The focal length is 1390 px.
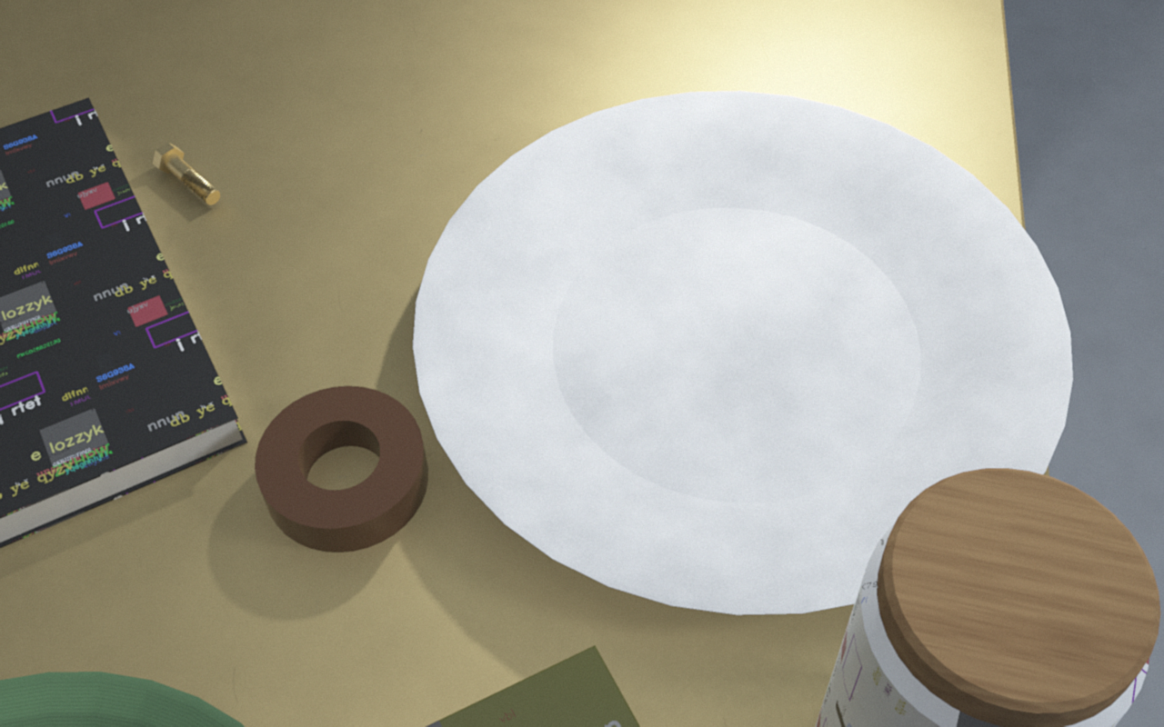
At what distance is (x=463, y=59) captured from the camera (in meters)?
0.702

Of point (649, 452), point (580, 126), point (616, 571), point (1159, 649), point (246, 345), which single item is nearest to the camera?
point (616, 571)

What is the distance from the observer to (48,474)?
538 mm

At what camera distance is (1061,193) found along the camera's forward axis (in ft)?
5.572

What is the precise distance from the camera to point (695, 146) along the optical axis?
0.644 meters

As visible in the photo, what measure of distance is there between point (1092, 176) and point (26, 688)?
4.987 feet

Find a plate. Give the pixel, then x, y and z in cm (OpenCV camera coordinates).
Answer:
[734,344], at (6.5, -0.8, 58.9)

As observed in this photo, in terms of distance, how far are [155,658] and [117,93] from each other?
311 millimetres

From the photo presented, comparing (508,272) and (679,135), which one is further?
(679,135)

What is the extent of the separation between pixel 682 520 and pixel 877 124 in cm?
22.1

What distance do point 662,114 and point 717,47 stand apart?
0.078 metres

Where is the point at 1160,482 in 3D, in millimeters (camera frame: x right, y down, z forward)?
(607, 125, 1457)

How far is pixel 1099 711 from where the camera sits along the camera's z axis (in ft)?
1.139

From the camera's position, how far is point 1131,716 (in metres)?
1.308

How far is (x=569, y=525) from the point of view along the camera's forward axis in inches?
20.60

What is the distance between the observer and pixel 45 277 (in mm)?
597

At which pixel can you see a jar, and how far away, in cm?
(998,612), 35.2 cm

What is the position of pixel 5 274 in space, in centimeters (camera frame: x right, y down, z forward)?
(-24.8, -3.8, 59.8)
